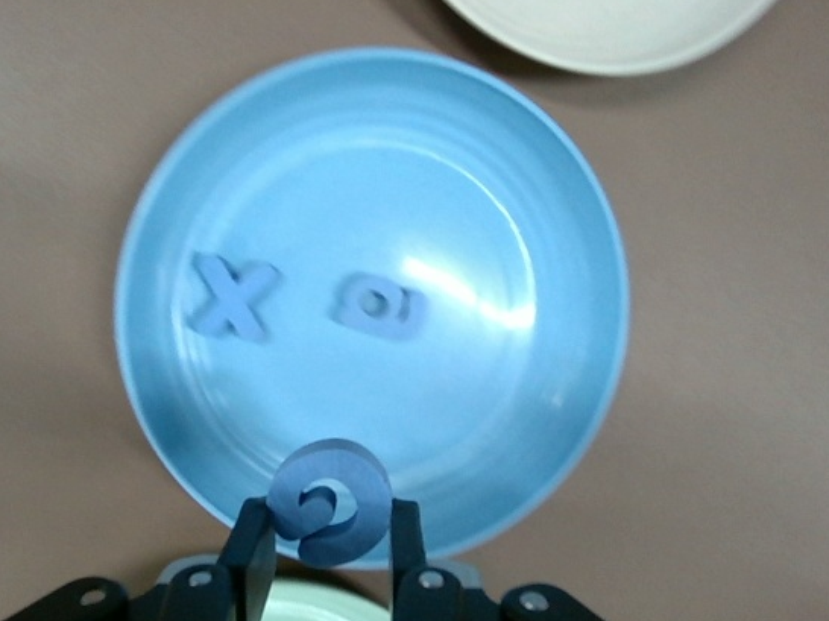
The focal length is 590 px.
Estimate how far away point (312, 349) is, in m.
0.240
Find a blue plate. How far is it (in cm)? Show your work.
Location: (371, 257)
Edges: (122, 255), (626, 336)
Size in the image = √((626 − 122)² + (336 − 255)²) = 510 px
Actual size ≈ 19.5 cm
Depth = focal length × actual size / size in the image = 590 × 19.5 / 510 = 22.6 cm
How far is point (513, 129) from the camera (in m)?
0.229
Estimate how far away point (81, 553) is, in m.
0.240
